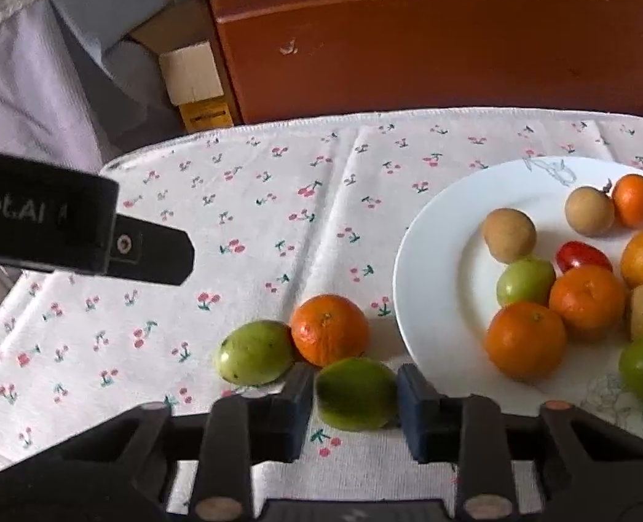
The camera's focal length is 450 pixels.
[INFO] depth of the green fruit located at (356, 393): 133 mm.
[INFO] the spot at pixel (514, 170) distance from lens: 256 mm.
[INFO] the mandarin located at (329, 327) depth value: 185 mm.
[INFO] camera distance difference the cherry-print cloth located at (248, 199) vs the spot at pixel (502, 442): 242 mm.
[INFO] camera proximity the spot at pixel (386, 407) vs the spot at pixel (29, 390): The spot at pixel (386, 407).
